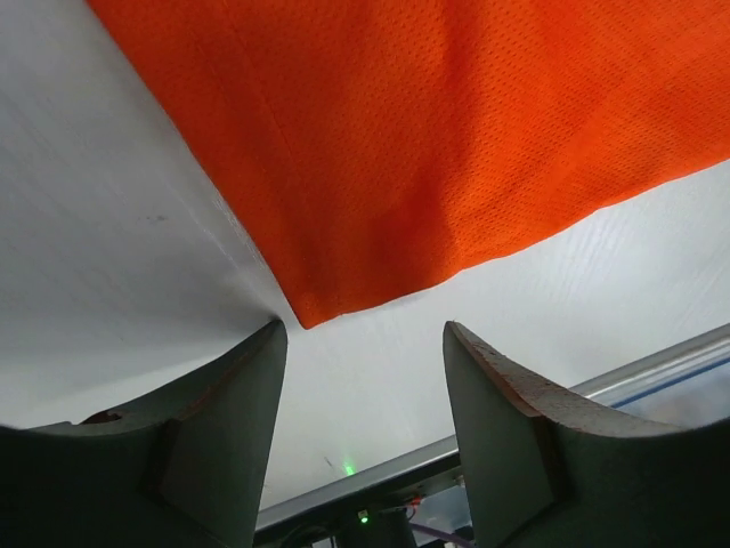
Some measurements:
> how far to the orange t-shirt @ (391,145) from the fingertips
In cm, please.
7.0 centimeters
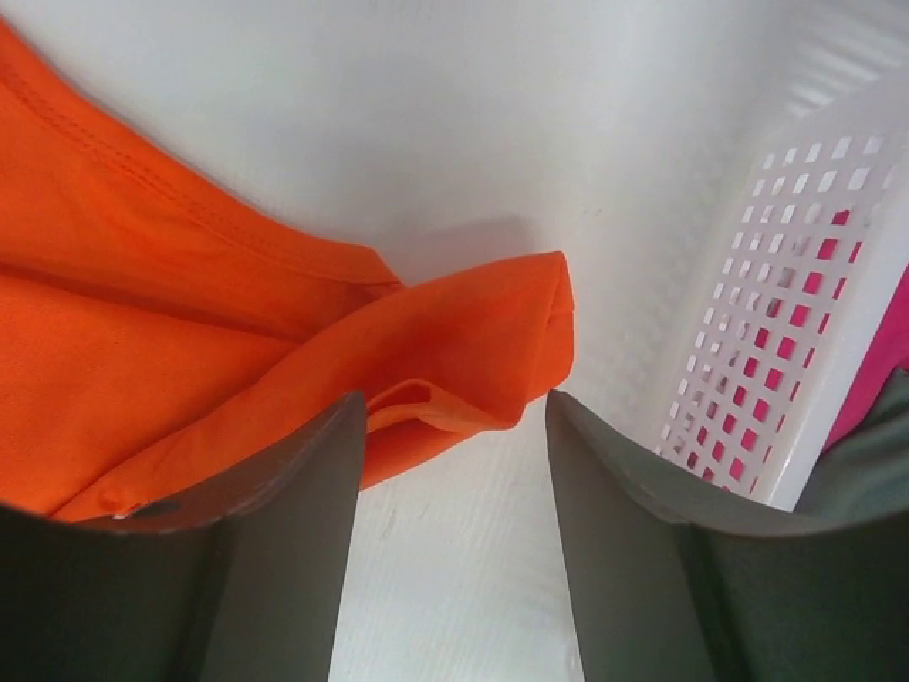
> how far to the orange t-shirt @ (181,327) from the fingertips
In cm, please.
10.9 centimeters
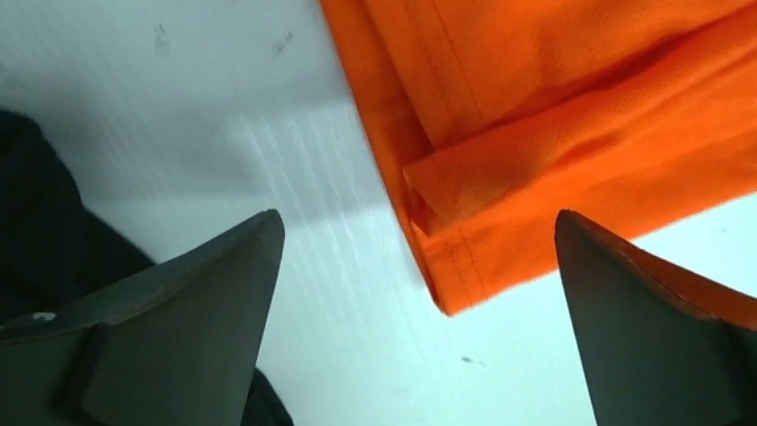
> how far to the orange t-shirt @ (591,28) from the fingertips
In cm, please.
7.4 centimeters
